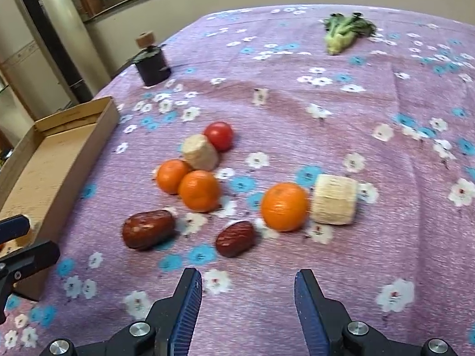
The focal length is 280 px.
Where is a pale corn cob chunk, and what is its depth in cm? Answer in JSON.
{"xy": [335, 193], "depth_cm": 18.2}
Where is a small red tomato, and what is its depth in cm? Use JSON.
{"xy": [219, 133], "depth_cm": 26.5}
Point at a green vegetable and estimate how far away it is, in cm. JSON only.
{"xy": [343, 29], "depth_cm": 36.5}
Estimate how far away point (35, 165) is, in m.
0.37
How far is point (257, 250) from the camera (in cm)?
20.2
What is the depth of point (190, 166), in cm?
25.4
